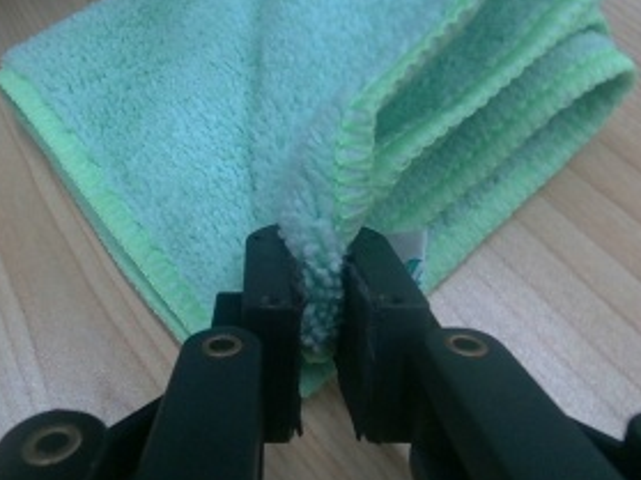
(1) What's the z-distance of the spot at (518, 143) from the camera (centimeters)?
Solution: 9.7
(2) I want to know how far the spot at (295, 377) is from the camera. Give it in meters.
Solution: 0.075
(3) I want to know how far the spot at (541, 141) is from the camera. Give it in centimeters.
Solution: 10.3
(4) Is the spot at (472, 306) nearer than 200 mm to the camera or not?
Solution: yes
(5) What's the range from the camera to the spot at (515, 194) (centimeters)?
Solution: 10.3
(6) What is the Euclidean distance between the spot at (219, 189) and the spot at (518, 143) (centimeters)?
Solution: 6.1
